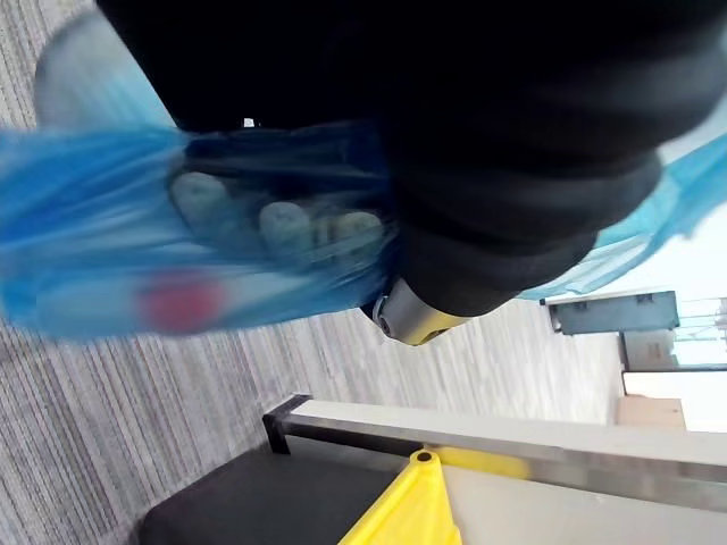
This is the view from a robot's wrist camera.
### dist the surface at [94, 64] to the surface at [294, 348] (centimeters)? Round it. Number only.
72

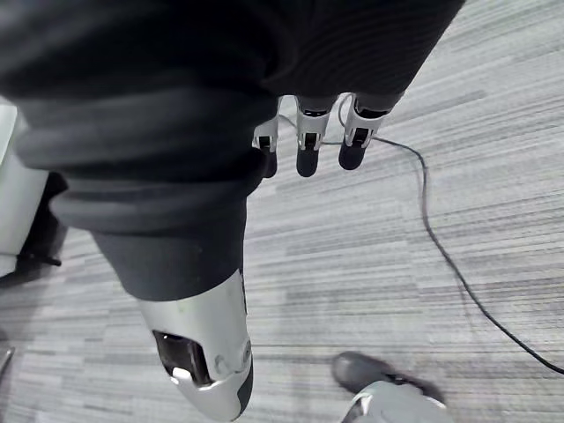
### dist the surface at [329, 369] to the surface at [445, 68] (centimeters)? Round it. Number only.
81

